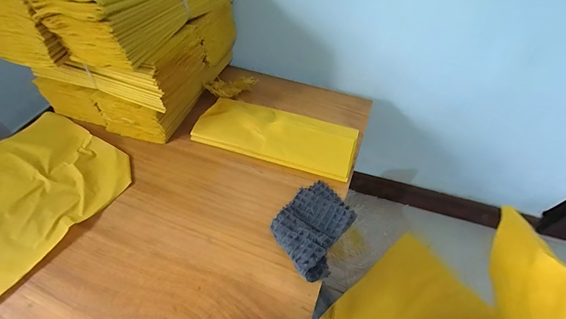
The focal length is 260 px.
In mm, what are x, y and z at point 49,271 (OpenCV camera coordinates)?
(-339, 162, 382)

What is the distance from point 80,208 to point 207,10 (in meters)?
0.429

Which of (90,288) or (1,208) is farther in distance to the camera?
(1,208)

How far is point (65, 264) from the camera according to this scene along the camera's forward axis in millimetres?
388

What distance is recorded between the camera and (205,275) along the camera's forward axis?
1.236 ft

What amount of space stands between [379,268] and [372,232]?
257mm

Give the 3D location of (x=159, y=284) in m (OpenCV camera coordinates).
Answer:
(-0.174, 0.176, 0.371)

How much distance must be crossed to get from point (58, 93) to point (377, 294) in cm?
81.4

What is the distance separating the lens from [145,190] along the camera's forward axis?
1.528 ft

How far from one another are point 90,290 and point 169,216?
13.7 cm

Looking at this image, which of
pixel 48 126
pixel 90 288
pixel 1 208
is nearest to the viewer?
pixel 90 288

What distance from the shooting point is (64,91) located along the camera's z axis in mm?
527

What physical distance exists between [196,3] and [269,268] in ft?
1.582

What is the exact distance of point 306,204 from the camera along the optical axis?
44.8 cm

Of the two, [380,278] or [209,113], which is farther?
[380,278]

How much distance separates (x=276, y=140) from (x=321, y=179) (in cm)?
11.5

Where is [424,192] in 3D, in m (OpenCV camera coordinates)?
(0.486, 0.112, 0.904)

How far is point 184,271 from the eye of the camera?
1.247 feet

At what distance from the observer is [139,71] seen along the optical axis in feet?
1.359

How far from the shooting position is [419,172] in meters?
0.867

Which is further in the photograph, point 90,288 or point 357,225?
point 357,225

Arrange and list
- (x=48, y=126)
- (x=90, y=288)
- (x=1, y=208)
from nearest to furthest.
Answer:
1. (x=90, y=288)
2. (x=1, y=208)
3. (x=48, y=126)

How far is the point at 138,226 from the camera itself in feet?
1.392
